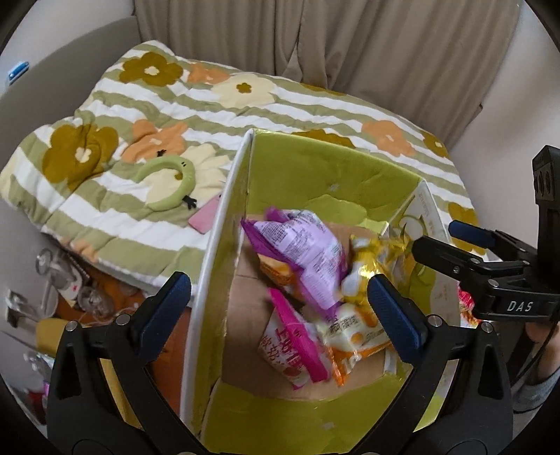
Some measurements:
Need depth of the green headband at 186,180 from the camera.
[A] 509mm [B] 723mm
A

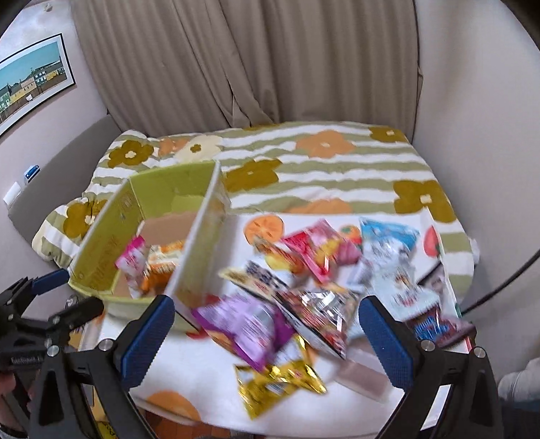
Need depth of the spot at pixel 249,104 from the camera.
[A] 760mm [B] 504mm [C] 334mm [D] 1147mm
D

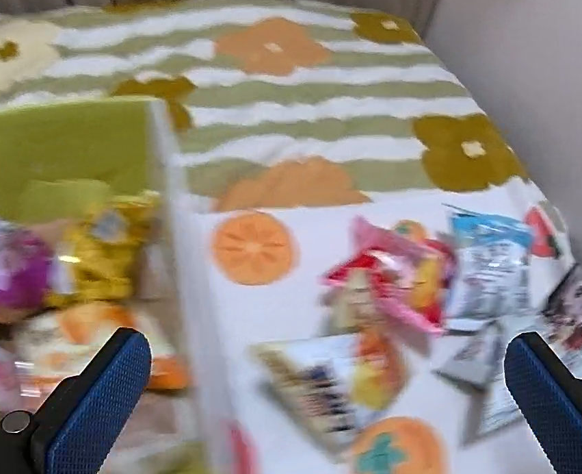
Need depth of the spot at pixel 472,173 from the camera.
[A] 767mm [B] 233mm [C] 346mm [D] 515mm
A

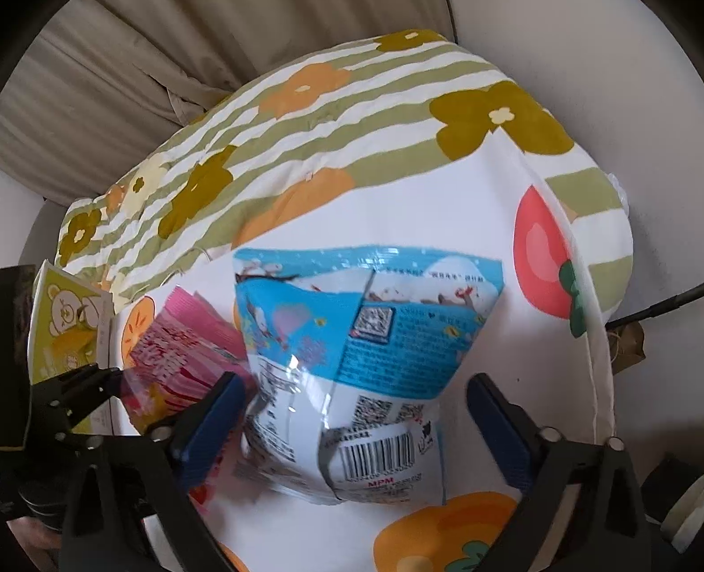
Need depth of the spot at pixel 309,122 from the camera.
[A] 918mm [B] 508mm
B

